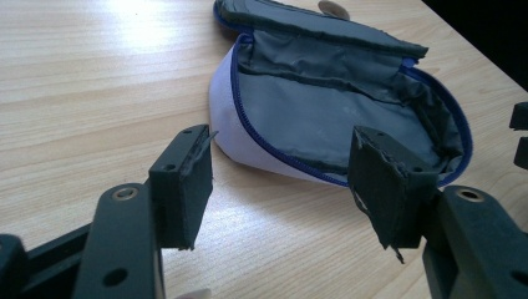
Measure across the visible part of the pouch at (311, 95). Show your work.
Real span ≈ 21.4 cm
Endpoints: (215, 73), (470, 132)
Apparent span = √((470 − 215)² + (132 − 73)²) = 262 px
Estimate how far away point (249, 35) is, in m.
0.233
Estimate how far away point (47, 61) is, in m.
0.191
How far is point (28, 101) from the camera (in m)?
0.171
